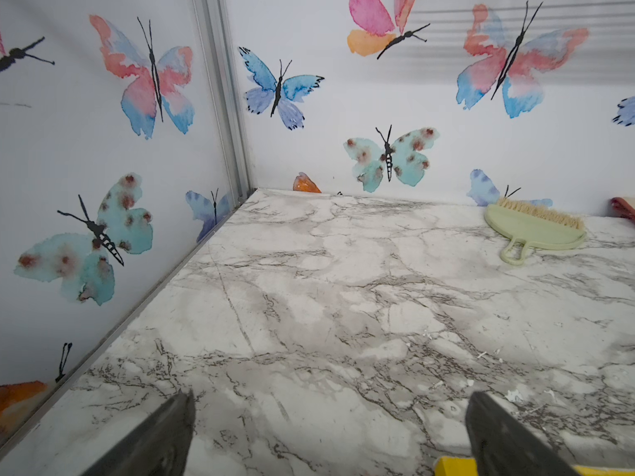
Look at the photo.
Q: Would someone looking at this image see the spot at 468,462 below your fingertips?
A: Yes
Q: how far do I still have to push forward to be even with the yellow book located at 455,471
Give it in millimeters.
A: Approximately 27 mm
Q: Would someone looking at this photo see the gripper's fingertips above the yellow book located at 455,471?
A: Yes
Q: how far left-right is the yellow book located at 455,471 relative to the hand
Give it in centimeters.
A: 7.8 cm right
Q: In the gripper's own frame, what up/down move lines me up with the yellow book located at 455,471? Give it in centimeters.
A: 9.8 cm down
